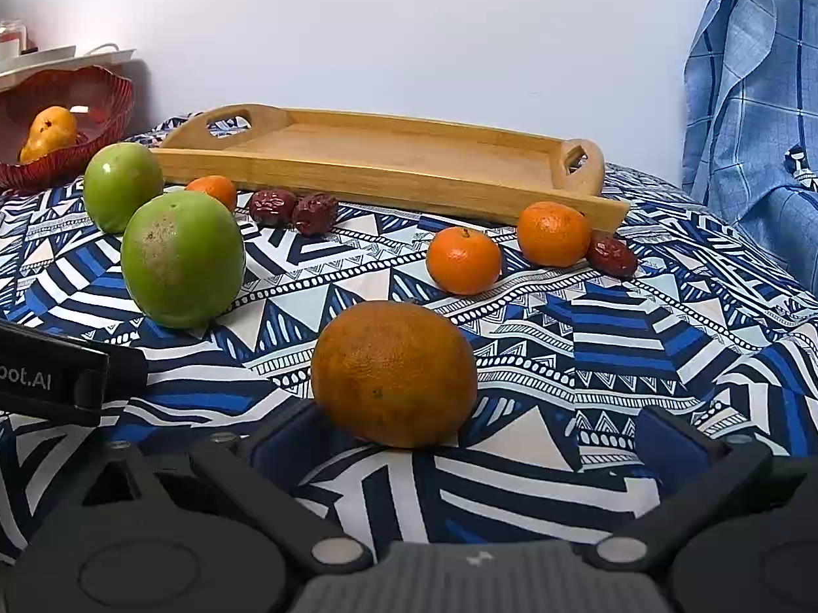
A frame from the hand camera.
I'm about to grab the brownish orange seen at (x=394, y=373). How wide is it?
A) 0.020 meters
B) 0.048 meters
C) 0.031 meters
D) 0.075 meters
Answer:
B
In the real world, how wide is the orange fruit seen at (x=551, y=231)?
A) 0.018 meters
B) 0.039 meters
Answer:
B
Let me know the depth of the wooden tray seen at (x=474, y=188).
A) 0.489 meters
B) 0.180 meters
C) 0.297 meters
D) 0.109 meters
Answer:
C
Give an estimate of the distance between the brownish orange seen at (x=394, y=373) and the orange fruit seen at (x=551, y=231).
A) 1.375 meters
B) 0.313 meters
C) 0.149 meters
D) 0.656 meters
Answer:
C
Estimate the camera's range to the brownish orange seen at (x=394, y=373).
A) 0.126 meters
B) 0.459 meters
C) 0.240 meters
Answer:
A
